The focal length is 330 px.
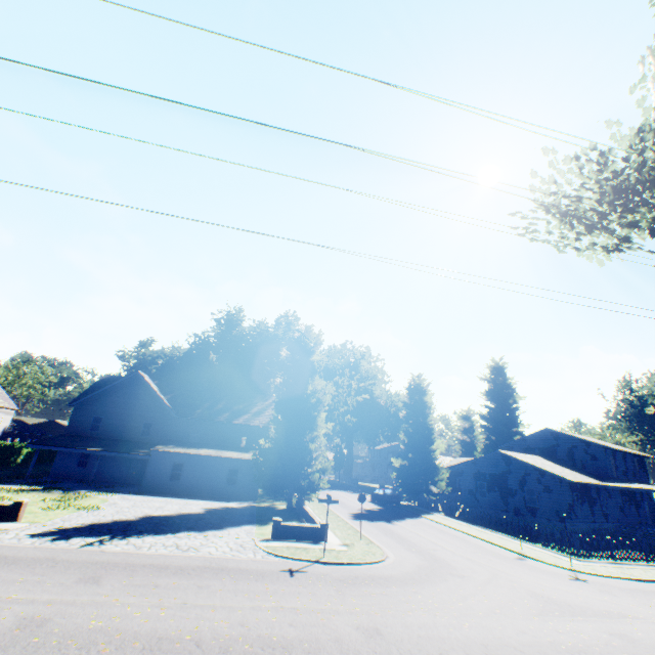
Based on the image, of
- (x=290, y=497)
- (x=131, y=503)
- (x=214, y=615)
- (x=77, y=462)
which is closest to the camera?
(x=214, y=615)

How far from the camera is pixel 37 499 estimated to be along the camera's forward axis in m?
20.7

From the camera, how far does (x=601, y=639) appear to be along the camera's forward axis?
9.51 m

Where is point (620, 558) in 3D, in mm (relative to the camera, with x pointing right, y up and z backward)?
(17850, -14050, -19938)

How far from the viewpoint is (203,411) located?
123 feet

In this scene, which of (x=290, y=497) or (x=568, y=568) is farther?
(x=290, y=497)

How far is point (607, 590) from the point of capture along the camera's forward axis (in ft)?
46.3

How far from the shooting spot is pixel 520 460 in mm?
31406

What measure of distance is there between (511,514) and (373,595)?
27180mm

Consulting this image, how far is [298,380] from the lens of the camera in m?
30.1

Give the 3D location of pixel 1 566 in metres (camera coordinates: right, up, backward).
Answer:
(-10.19, -7.47, -10.23)

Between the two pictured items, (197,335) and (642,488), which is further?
(197,335)

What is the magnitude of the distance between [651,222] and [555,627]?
11859 mm

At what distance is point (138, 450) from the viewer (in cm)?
3066

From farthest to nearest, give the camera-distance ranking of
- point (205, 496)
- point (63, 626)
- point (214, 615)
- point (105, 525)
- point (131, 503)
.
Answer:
point (205, 496) → point (131, 503) → point (105, 525) → point (214, 615) → point (63, 626)

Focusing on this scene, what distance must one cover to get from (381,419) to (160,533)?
61770 mm

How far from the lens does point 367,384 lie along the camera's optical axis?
242ft

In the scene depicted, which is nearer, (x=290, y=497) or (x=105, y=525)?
(x=105, y=525)

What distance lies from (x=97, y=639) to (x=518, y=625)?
11251 millimetres

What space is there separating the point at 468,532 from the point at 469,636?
1779cm

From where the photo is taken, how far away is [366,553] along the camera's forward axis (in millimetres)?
15727

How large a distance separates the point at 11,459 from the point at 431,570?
4700 cm

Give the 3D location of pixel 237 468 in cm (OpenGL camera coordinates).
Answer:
(-846, -1329, -3094)
